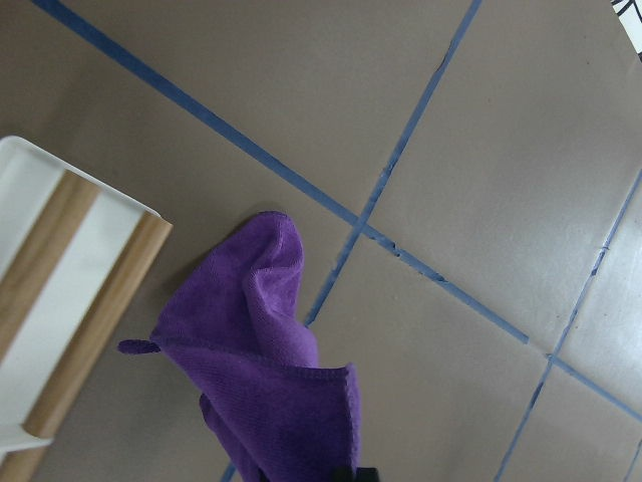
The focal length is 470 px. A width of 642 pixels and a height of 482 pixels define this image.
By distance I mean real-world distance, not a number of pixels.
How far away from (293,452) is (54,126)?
247 millimetres

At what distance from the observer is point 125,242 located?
327 mm

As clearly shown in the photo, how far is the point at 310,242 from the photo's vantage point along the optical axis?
1.334ft

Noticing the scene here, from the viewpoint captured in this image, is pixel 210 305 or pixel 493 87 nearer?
pixel 210 305

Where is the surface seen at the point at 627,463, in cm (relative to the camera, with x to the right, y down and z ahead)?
(56.0, 40.2, 84.8)

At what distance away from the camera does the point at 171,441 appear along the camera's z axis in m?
0.373

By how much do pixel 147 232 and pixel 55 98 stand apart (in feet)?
0.334

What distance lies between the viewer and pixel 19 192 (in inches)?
11.38

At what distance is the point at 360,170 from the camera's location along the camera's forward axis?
0.420 metres

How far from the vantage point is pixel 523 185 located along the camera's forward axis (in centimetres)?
54.1

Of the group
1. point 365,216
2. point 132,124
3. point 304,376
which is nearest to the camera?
point 304,376

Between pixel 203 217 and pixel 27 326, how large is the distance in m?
0.136

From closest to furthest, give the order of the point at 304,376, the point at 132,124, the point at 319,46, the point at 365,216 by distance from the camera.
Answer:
the point at 304,376 → the point at 132,124 → the point at 319,46 → the point at 365,216

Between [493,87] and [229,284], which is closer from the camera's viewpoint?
[229,284]

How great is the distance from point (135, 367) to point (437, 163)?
1.082ft

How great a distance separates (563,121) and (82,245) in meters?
0.533

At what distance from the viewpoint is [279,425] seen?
19.3 cm

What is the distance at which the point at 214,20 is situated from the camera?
13.02 inches

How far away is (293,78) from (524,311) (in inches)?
16.32

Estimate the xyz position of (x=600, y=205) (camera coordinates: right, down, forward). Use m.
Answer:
(0.379, -0.052, 0.632)

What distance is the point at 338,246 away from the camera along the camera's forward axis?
0.423m

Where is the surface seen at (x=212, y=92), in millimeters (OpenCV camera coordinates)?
(-80, -110, 340)

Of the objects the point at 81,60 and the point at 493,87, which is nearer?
the point at 81,60
